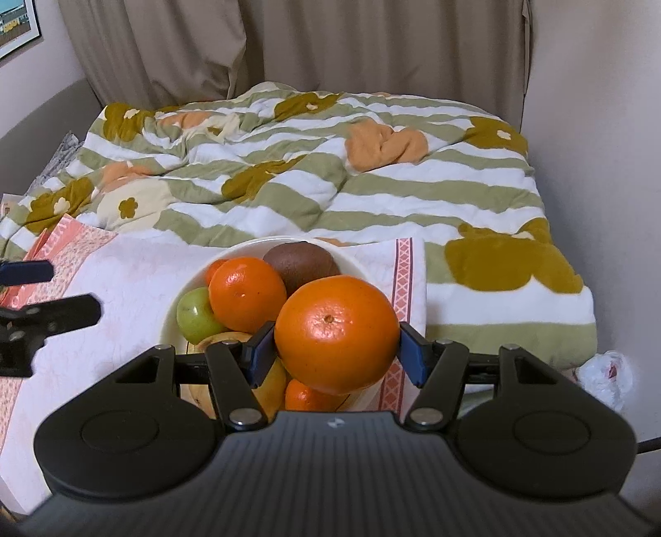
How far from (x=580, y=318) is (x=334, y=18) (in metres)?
1.249

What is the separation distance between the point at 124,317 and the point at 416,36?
1.262 metres

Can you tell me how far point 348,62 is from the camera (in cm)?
110.6

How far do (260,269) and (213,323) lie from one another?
6.1 centimetres

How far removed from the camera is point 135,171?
0.835m

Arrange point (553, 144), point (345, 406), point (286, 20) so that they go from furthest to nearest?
point (286, 20) > point (553, 144) > point (345, 406)

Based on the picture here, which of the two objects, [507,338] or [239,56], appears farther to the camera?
[239,56]

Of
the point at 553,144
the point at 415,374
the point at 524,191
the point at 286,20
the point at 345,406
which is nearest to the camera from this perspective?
the point at 415,374

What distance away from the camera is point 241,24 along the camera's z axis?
91.1 centimetres

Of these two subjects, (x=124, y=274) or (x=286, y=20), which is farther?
(x=286, y=20)

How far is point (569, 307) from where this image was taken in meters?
0.327

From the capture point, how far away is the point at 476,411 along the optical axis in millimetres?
55

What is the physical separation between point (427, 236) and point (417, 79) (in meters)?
0.934

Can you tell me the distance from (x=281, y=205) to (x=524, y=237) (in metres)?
0.454

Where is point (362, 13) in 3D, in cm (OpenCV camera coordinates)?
(10.6, -92.5, 91.6)

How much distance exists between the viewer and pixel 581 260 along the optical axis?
60.9cm

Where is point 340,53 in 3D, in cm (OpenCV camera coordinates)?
(2.5, -82.9, 108.3)

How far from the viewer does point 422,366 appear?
0.321 ft

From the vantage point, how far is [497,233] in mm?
540

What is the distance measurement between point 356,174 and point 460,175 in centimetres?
25.1

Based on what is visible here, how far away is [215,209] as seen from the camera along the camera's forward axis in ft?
2.310

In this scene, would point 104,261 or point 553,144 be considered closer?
point 104,261

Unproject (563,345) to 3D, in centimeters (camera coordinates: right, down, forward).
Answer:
(30.6, 12.2, 31.7)
